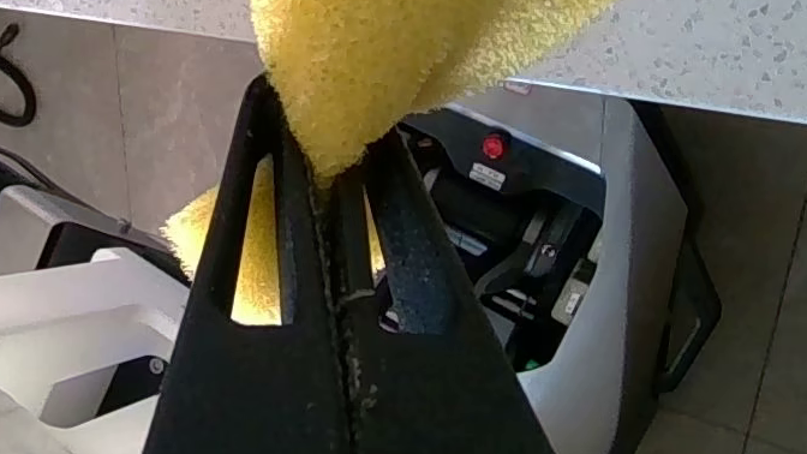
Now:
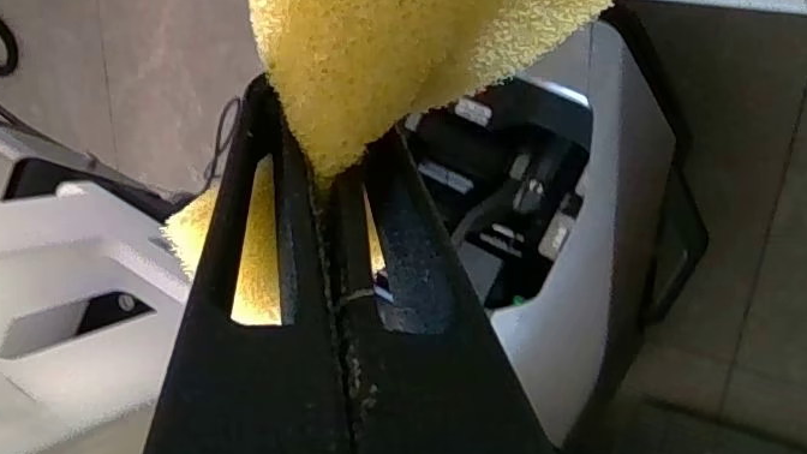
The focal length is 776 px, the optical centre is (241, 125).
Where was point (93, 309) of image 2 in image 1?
[123, 371]
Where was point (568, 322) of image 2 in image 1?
[582, 386]
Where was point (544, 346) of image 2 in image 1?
[558, 411]
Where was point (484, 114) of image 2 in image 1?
[498, 179]
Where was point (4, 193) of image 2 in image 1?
[40, 256]
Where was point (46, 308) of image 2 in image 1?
[84, 372]
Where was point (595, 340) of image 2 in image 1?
[608, 407]
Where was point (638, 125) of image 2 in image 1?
[650, 193]
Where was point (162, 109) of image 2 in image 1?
[177, 163]
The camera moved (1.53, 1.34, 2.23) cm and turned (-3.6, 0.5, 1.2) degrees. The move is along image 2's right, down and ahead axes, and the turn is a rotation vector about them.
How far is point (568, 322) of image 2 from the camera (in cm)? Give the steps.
Match in image 1: (582, 386)
Lens distortion: small
Without the rotation = (582, 386) rotated by (3.6, -0.5, -1.2) degrees = (573, 325)
Disparity in x = 573 - 568 = 5 px, too small to triangulate
Estimated depth ≈ 98.0 cm
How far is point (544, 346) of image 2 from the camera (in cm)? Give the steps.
Match in image 1: (558, 411)
Lens distortion: small
Without the rotation = (558, 411) rotated by (3.6, -0.5, -1.2) degrees = (549, 350)
Disparity in x = 549 - 544 = 5 px, too small to triangulate
Estimated depth ≈ 100.3 cm
